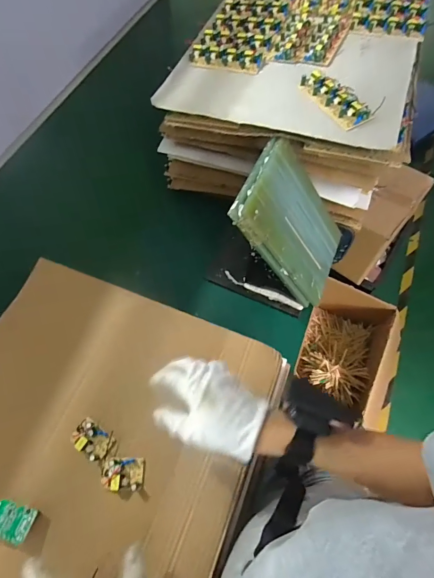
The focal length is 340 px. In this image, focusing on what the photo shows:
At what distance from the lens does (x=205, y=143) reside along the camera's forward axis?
634 millimetres

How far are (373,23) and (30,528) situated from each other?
97.1 cm

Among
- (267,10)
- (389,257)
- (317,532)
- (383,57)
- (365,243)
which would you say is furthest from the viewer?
(389,257)

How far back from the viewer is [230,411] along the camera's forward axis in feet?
1.15

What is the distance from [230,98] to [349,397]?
971mm

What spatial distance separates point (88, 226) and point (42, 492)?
1.748ft

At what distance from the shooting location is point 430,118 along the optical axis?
1745mm

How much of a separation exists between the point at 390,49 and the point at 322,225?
0.34 meters

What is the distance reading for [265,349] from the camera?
48.7 centimetres

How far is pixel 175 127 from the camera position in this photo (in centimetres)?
60.9

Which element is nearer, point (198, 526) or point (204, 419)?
point (204, 419)

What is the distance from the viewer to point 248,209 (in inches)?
19.26

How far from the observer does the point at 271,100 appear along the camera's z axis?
1.894 feet

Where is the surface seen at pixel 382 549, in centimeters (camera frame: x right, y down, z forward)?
(10.0, 15.9, 20.5)

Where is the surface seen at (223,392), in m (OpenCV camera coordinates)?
(0.007, 0.112, 0.364)

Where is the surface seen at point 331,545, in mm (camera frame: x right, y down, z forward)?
(80, 178, 234)

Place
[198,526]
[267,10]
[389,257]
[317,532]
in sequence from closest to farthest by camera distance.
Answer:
[317,532]
[198,526]
[267,10]
[389,257]

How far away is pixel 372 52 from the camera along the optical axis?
24.68 inches

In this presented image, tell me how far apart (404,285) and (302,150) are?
1.15 m

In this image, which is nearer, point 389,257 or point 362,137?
point 362,137

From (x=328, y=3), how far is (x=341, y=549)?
89.1 centimetres

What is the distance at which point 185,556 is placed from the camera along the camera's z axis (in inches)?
15.41
